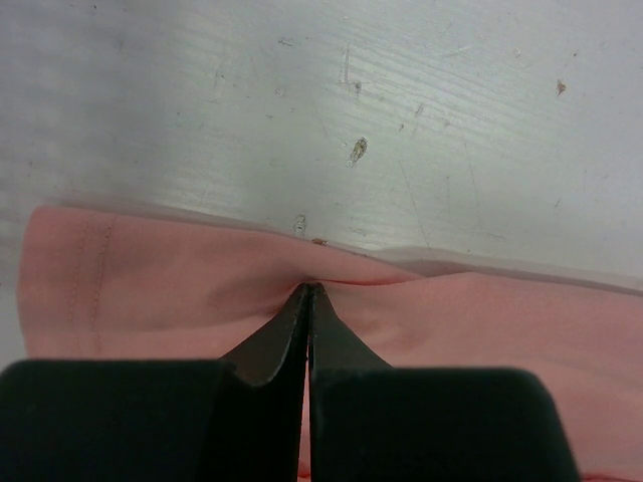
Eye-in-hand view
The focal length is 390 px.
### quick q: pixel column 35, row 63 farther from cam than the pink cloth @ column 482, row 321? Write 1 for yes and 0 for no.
0

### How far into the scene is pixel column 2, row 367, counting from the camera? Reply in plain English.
Roughly 6.0 in.

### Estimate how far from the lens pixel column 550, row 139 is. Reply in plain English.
Close to 5.3 in.

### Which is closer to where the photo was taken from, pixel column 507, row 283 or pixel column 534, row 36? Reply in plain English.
Pretty sure it's pixel column 534, row 36.

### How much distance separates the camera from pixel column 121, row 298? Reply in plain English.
Looks like 5.5 in.

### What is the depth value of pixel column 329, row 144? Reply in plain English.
5.1 in.

